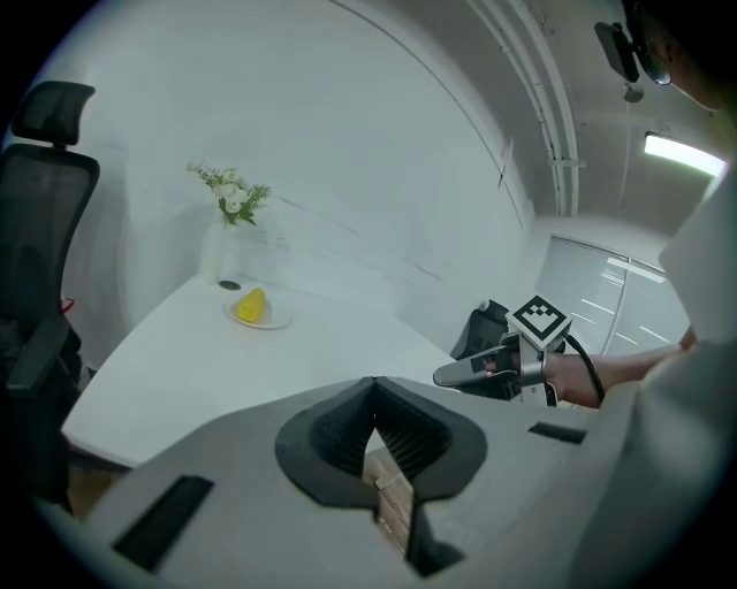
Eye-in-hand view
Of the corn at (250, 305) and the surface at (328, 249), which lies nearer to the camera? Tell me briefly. The corn at (250, 305).
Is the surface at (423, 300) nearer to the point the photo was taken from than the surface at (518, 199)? Yes
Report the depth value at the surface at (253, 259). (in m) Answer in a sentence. That's 0.571 meters.
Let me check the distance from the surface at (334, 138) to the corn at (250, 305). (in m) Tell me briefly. Close to 0.698 meters.
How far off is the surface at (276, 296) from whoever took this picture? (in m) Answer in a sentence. I'd estimate 0.563 meters.
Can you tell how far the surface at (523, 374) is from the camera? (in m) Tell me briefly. About 0.143 meters.
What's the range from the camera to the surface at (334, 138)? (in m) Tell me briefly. Close to 0.555 meters.
